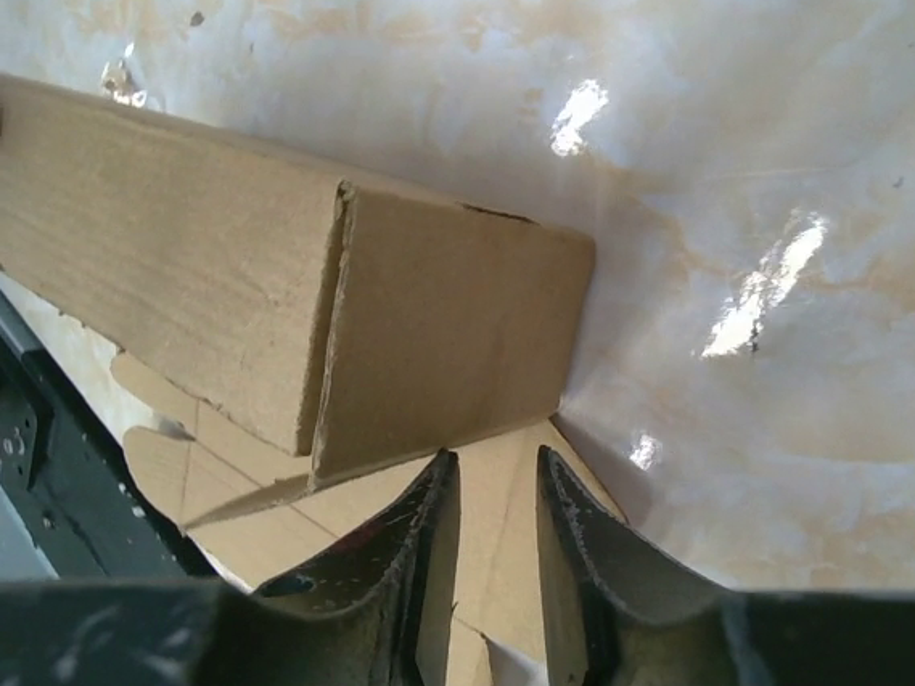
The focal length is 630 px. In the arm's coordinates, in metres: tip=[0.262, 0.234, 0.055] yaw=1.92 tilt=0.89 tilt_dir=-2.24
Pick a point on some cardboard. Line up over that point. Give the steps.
Cardboard: pixel (373, 322)
Going straight down, the gripper lands at: (580, 430)
Error right in the image ≈ 0.000 m
Error up in the image ≈ 0.035 m
Image right, in the arm's axes = (cos(yaw), sin(yaw)) = (cos(1.92), sin(1.92)) = (-0.342, 0.940)
Image up, in the arm's axes = (-sin(yaw), cos(yaw)) = (-0.940, -0.342)
Move = error right × image right + error up × image up = 0.000 × (-0.342, 0.940) + 0.035 × (-0.940, -0.342) = (-0.033, -0.012) m
Target = tip + move = (0.262, 0.234) + (-0.033, -0.012) = (0.229, 0.222) m
Length of the move = √((-0.033)² + (-0.012)²) = 0.035 m
Lined up before the move (within 0.02 m)? 0.035 ≥ 0.02, so no
